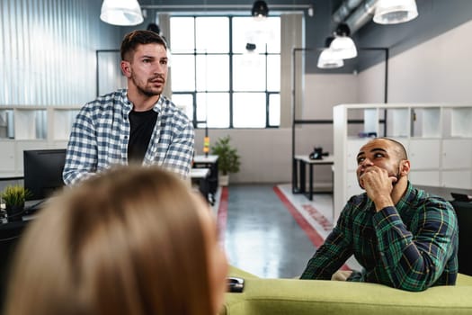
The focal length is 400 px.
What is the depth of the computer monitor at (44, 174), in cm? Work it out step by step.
Edges: (43, 149), (43, 198)
Real size ≈ 31.1 cm
Size in pixels = 198 - 149 = 49 px
Distance = focal length · real size / size in pixels = 400 · 31.1 / 49 = 253.9 cm
